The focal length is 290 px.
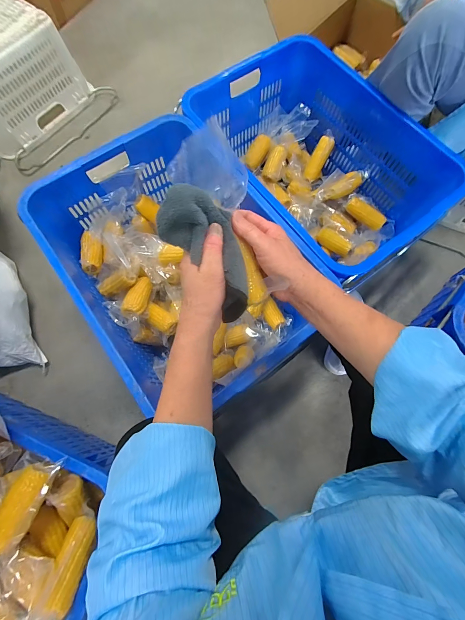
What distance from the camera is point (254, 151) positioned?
0.877 meters

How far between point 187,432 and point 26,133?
3.794 ft

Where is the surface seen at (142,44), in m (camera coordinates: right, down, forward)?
(-0.347, -1.028, 1.108)

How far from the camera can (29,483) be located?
1.363 ft

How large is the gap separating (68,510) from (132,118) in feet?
3.772

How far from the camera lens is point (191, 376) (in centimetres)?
30.9

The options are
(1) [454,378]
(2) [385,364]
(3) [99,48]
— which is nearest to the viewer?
(1) [454,378]

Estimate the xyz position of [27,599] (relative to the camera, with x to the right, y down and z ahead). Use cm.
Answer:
(-27.0, 38.1, 37.6)

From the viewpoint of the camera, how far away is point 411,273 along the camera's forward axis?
2.878 ft

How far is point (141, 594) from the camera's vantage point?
214 mm

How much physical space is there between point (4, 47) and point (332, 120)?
944mm

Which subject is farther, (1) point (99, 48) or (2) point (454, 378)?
(1) point (99, 48)

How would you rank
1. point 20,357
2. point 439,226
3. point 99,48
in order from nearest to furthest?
point 20,357 < point 439,226 < point 99,48

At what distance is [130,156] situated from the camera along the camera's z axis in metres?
0.667

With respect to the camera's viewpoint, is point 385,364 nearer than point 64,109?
Yes

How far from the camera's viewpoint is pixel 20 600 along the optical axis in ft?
1.241

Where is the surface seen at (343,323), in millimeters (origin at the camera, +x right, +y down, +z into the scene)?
(123, 15, 319)

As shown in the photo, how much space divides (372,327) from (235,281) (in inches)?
6.17

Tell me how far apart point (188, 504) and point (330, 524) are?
0.129 meters

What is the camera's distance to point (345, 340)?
0.321 meters

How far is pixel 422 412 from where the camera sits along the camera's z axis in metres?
0.276

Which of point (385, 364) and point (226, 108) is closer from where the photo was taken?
point (385, 364)

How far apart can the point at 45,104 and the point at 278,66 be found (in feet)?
2.531
